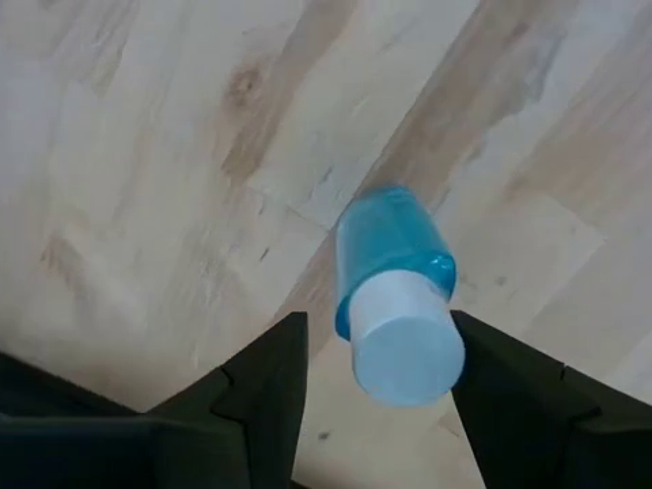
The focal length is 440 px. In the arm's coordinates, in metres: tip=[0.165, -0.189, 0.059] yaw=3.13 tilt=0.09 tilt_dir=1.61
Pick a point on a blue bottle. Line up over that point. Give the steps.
Blue bottle: at (395, 298)
Where the gripper would land: (372, 325)
Offset right in the picture ~ 0.004 m
Offset up in the picture ~ 0.015 m
Picture right, in the arm's axes = (cos(yaw), sin(yaw)) = (cos(3.13), sin(3.13)) = (-1.000, 0.012)
Picture up, in the arm's axes = (-sin(yaw), cos(yaw)) = (-0.012, -1.000)
Move = offset right * picture right + offset up * picture up = 0.004 * (-1.000, 0.012) + 0.015 * (-0.012, -1.000) = (-0.004, -0.015) m
Goal = tip + move = (0.165, -0.189) + (-0.004, -0.015) = (0.161, -0.204) m
Length of the move = sqrt((-0.004)**2 + (-0.015)**2) = 0.016 m
Lined up before moving (within 0.02 m)? 0.016 < 0.02, so yes
